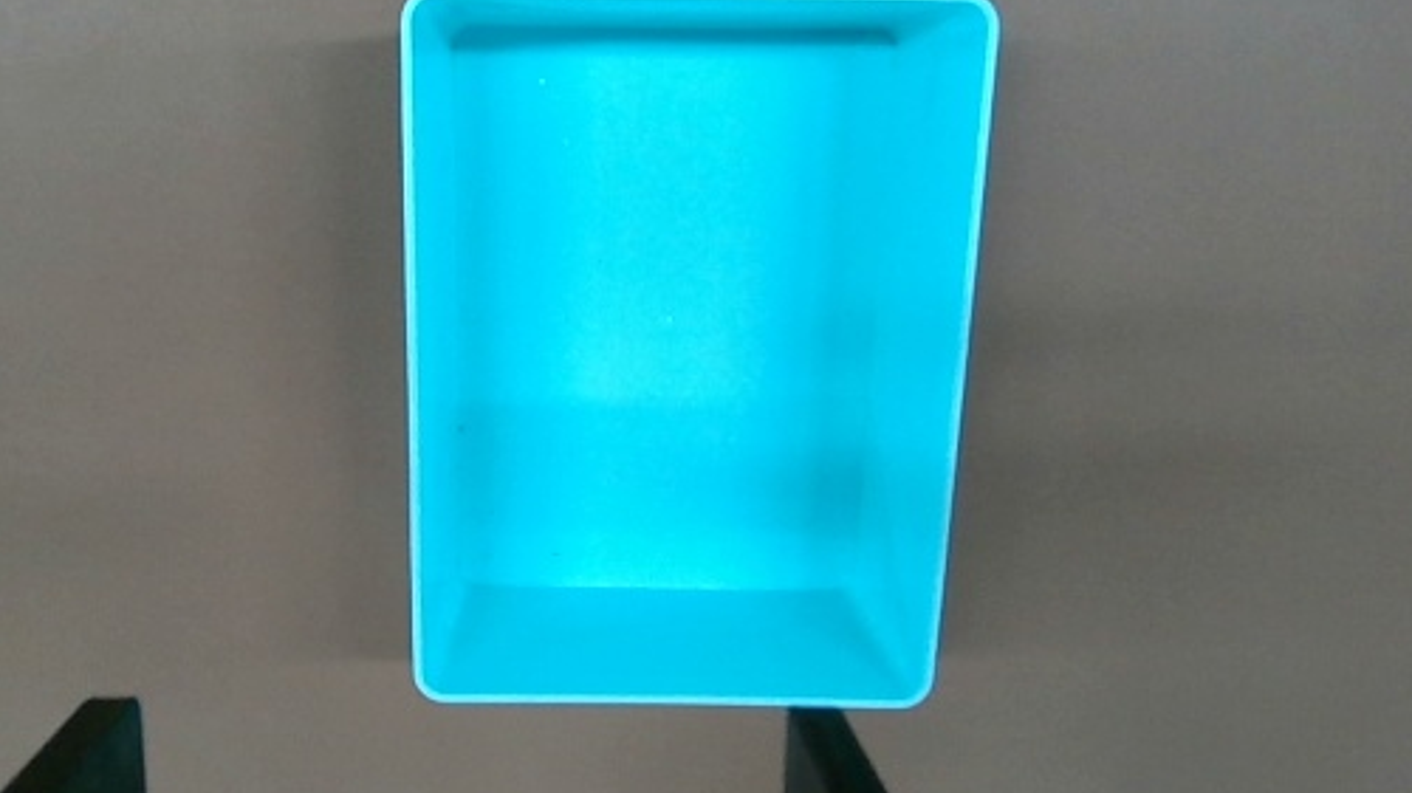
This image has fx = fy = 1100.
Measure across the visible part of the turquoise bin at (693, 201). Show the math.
Physical size ≈ 23.4 cm
Edge pixels: (407, 342), (966, 348)
Size in pixels = √((966 − 407)² + (348 − 342)²) = 559 px
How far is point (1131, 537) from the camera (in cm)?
57.2
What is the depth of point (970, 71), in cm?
43.4
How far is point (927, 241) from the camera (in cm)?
47.6
